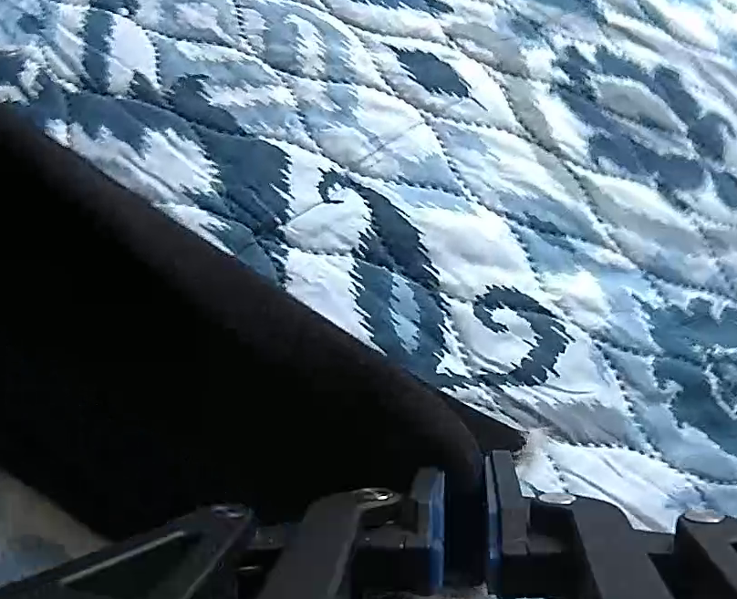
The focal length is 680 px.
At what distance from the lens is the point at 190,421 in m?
0.173

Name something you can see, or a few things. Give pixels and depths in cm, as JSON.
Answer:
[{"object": "black garment", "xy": [16, 257], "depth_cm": 19.9}]

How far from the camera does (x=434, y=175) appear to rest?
0.268 metres

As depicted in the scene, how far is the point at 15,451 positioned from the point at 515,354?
17.2 centimetres

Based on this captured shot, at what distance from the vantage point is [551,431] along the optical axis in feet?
0.741

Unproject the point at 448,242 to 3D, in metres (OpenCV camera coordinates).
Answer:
(0.030, -0.022, 0.254)

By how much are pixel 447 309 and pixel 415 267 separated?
0.064ft

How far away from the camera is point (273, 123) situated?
265mm

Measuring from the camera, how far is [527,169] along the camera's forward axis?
27.9 cm

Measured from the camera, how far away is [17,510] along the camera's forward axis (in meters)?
0.182

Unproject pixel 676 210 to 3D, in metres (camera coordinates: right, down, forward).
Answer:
(0.140, -0.042, 0.286)

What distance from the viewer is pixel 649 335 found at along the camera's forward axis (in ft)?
0.822

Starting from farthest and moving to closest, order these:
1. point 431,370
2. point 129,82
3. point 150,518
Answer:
point 129,82
point 431,370
point 150,518

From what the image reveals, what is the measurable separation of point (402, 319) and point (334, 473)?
77mm

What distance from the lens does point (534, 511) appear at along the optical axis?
0.100m

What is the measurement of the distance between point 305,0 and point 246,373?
20.5cm

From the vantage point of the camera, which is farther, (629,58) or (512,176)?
(629,58)

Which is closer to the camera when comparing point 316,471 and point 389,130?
point 316,471
